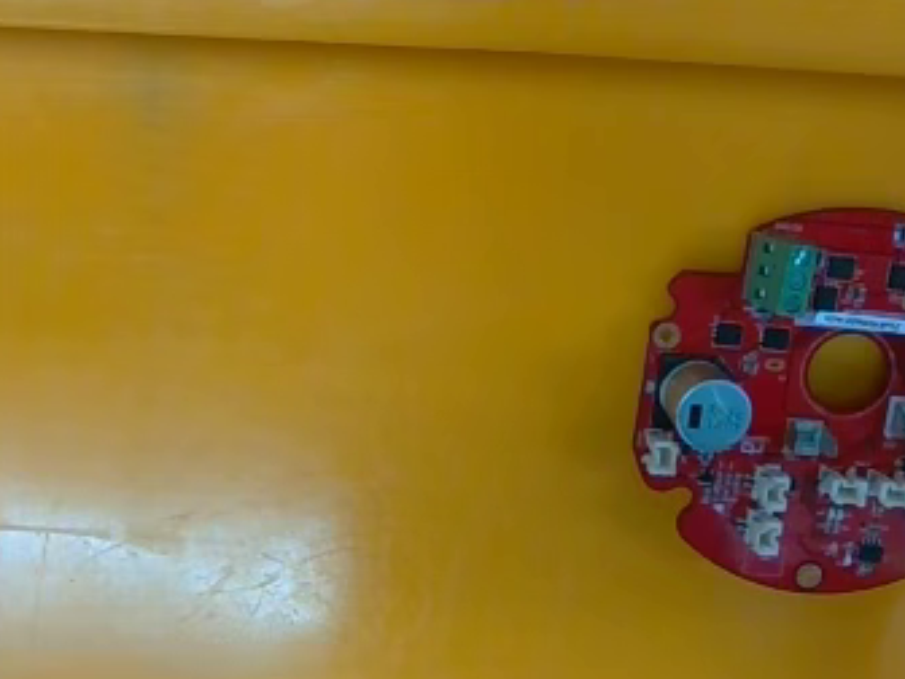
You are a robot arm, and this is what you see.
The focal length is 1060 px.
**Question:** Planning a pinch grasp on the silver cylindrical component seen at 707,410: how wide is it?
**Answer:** 21 millimeters

